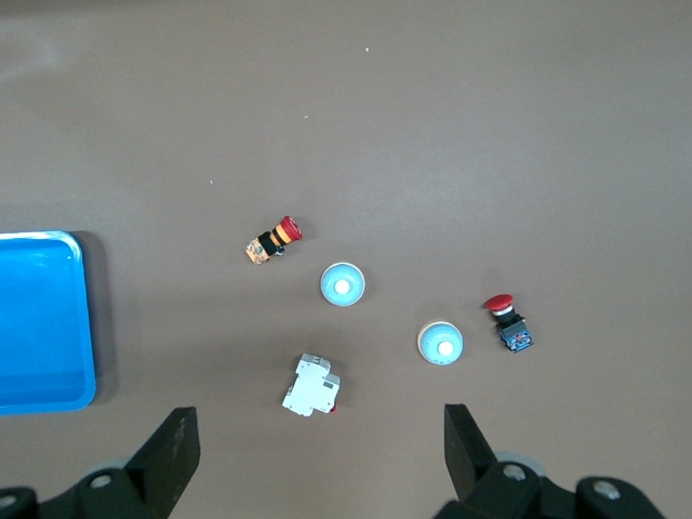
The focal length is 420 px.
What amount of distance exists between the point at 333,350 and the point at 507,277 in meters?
0.278

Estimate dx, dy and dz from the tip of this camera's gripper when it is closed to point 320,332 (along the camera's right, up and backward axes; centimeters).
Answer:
(-3.0, -4.6, -45.8)

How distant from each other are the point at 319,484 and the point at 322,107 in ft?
1.854

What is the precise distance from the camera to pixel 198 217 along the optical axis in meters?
0.613

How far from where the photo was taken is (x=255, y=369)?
62.7 centimetres

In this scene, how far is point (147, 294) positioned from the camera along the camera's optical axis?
0.621 metres

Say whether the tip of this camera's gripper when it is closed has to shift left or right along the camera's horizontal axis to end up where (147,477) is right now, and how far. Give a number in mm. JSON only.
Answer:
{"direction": "left", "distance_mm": 44}

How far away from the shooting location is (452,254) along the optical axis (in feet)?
2.002

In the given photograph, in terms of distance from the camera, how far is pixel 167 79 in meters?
0.599

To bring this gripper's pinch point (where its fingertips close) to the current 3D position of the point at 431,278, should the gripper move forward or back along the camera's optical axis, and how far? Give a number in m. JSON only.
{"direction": "forward", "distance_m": 0.450}

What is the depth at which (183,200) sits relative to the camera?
611mm

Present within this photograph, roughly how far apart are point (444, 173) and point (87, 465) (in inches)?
27.66

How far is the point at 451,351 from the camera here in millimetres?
582

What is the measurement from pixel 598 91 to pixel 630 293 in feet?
0.969

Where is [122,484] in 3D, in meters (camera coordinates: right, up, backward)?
(-0.056, -0.055, -0.102)

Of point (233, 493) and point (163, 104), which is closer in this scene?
point (163, 104)

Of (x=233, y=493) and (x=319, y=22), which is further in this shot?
(x=233, y=493)

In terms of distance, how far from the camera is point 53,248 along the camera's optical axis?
613 millimetres

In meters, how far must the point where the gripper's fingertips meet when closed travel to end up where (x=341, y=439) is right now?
0.515

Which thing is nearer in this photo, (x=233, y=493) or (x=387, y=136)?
(x=387, y=136)

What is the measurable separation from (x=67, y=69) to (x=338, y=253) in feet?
1.558

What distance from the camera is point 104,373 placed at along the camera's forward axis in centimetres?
63.1

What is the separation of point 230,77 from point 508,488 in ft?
2.055

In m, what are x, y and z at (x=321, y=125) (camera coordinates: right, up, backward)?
(-0.038, 0.194, -0.600)

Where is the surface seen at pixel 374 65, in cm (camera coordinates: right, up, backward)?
(3.7, 27.8, -59.2)
